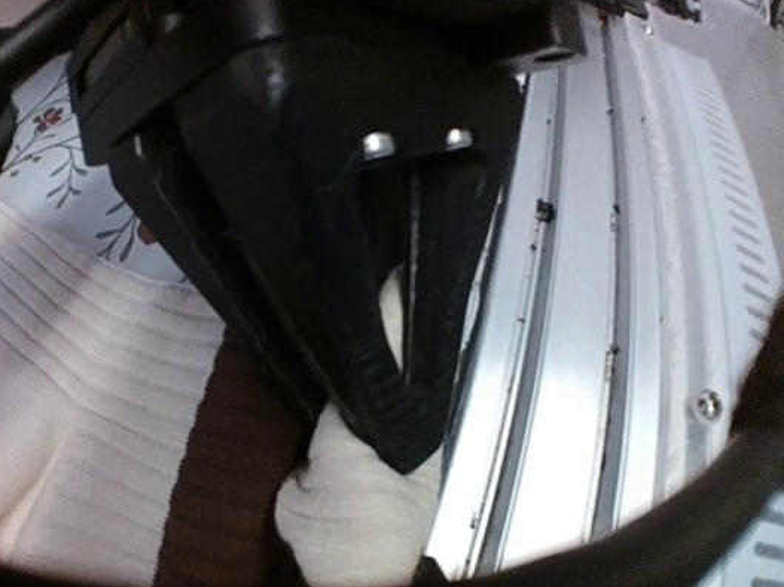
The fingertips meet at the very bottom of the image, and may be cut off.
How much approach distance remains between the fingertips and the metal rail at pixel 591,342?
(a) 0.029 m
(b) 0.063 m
(b)
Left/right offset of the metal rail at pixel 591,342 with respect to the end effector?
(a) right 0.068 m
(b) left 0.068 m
(a)
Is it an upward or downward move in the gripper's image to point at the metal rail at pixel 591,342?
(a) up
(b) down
(a)
